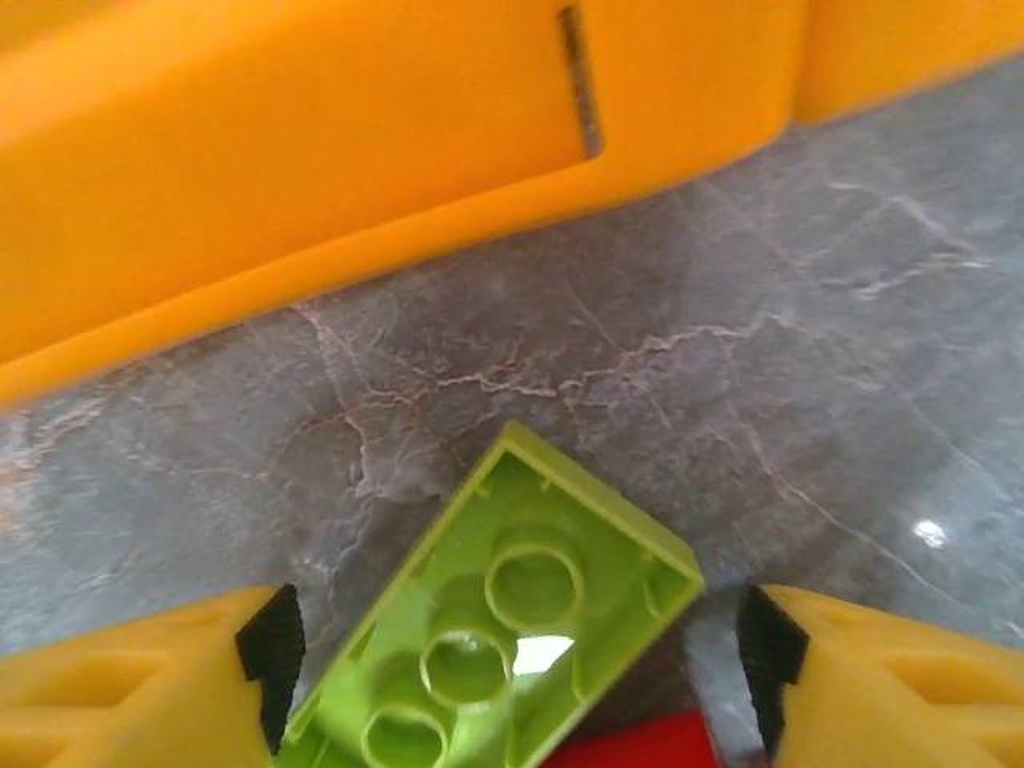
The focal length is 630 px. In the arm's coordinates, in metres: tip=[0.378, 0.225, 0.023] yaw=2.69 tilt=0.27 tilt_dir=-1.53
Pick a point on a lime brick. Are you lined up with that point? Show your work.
Lime brick: at (530, 618)
Going straight down, the gripper lands at: (521, 614)
Offset right in the image ≈ 0.003 m
Offset up in the image ≈ 0.004 m
Image right, in the arm's axes = (cos(yaw), sin(yaw)) = (cos(2.69), sin(2.69)) = (-0.900, 0.436)
Image up, in the arm's axes = (-sin(yaw), cos(yaw)) = (-0.436, -0.900)
Move = offset right × image right + offset up × image up = 0.003 × (-0.900, 0.436) + 0.004 × (-0.436, -0.900) = (-0.004, -0.002) m
Target = tip + move = (0.378, 0.225) + (-0.004, -0.002) = (0.374, 0.223) m
Distance to move = √((-0.004)² + (-0.002)²) = 0.004 m
Lined up (within 0.02 m)? 0.004 < 0.02, so yes
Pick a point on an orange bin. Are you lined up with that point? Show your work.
Orange bin: at (400, 127)
Going straight down, the gripper lands at: (521, 614)
Offset right in the image ≈ -0.004 m
Offset up in the image ≈ 0.063 m
Image right, in the arm's axes = (cos(yaw), sin(yaw)) = (cos(2.69), sin(2.69)) = (-0.900, 0.436)
Image up, in the arm's axes = (-sin(yaw), cos(yaw)) = (-0.436, -0.900)
Move = offset right × image right + offset up × image up = -0.004 × (-0.900, 0.436) + 0.063 × (-0.436, -0.900) = (-0.024, -0.058) m
Target = tip + move = (0.378, 0.225) + (-0.024, -0.058) = (0.354, 0.167) m
Distance to move = √((-0.024)² + (-0.058)²) = 0.063 m
Lined up (within 0.02 m)? 0.063 ≥ 0.02, so no
